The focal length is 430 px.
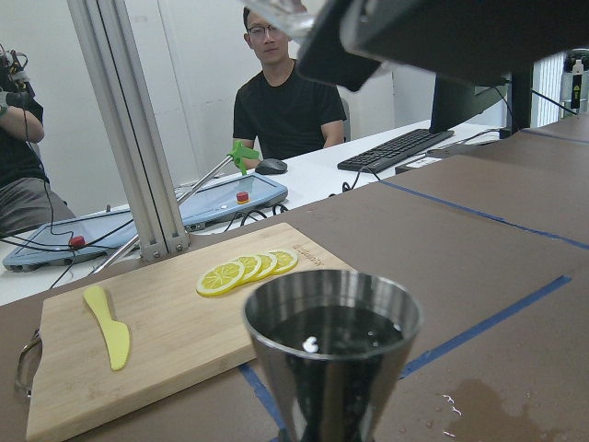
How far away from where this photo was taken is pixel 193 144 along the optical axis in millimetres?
2561

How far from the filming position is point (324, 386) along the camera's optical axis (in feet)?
0.335

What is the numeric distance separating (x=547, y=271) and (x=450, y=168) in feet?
1.290

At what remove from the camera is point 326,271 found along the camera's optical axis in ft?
0.459

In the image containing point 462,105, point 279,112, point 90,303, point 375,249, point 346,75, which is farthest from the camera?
point 279,112

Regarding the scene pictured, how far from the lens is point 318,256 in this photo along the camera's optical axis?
1.707 feet

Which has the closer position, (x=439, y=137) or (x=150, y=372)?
(x=150, y=372)

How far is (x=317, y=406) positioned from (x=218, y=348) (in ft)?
0.969

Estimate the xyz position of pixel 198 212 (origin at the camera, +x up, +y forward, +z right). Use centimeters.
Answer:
(2.6, 101.0, -22.8)

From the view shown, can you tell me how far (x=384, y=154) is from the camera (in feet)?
4.190

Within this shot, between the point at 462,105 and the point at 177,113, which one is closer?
the point at 462,105

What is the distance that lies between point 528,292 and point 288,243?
0.926 feet

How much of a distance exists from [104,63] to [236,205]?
0.529 metres

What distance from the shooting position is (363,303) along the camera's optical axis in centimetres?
13.7

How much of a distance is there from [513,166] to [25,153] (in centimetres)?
145.7

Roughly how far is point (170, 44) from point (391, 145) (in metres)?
1.569

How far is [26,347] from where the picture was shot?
443 millimetres

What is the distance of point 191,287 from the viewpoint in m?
0.495

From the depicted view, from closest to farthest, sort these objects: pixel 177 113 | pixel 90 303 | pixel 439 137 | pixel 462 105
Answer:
pixel 90 303, pixel 462 105, pixel 439 137, pixel 177 113

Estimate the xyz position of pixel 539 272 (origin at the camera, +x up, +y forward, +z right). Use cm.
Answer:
(-5.2, 45.3, 25.9)

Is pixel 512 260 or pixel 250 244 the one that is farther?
pixel 250 244

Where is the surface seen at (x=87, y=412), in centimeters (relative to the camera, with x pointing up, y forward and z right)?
(-14.8, 33.6, -16.3)

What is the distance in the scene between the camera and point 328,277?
0.140 meters
